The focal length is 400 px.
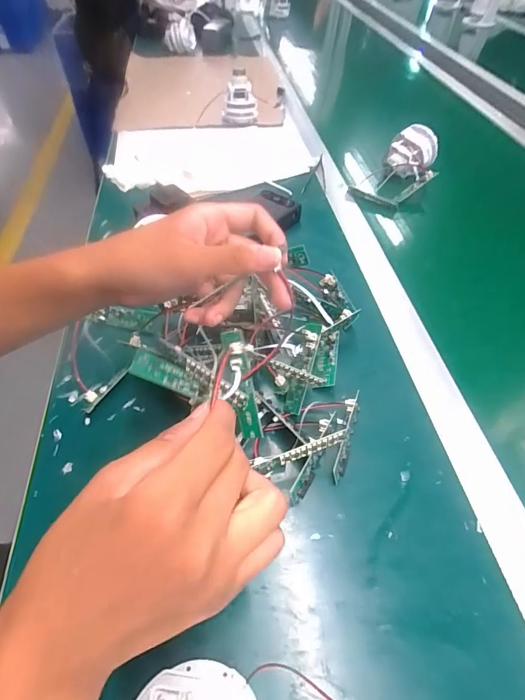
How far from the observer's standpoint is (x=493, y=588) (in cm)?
27.6

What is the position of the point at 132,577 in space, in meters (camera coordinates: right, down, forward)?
(-0.050, 0.087, 0.152)

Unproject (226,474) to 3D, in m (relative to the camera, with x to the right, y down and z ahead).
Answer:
(-0.017, 0.059, 0.187)

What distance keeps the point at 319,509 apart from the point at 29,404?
1.026ft

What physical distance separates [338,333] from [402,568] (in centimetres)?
21.4

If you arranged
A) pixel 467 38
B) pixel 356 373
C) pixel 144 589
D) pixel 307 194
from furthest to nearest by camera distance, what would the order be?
pixel 467 38 → pixel 307 194 → pixel 356 373 → pixel 144 589

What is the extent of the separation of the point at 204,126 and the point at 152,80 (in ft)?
1.552

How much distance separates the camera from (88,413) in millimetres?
353

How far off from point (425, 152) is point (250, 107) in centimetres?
31.4

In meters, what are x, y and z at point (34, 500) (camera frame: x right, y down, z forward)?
(-0.175, 0.116, 0.304)

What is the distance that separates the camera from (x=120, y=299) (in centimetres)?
28.6

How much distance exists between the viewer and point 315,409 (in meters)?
0.360

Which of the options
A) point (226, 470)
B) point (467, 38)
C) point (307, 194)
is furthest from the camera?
point (467, 38)

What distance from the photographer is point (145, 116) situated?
3.826ft

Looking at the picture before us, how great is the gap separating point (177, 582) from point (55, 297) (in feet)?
0.683

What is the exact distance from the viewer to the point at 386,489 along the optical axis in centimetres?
31.8

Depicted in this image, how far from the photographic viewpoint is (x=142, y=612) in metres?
0.159

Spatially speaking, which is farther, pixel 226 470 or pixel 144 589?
pixel 226 470

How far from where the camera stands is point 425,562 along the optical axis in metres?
0.285

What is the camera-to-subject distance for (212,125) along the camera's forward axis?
731 mm

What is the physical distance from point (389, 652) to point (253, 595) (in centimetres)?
9.2

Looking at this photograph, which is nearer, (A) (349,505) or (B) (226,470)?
(B) (226,470)

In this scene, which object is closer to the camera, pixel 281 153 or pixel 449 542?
pixel 449 542
